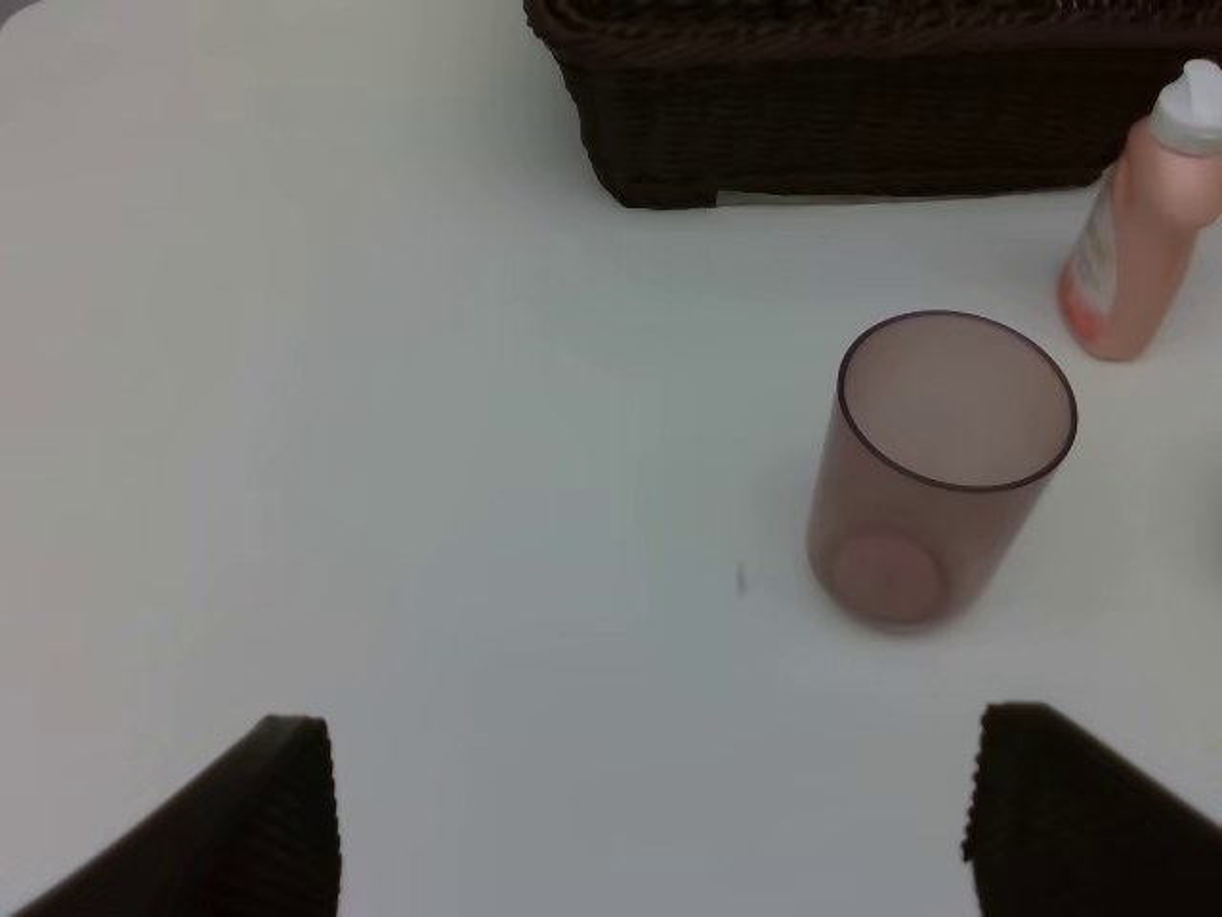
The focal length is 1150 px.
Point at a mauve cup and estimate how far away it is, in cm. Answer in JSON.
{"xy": [951, 428], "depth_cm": 37.7}
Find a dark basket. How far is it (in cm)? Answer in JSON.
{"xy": [707, 96], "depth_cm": 46.8}
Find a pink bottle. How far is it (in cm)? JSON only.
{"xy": [1159, 195], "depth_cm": 41.9}
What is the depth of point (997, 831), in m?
0.116
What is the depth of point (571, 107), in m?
0.571
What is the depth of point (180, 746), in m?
0.378
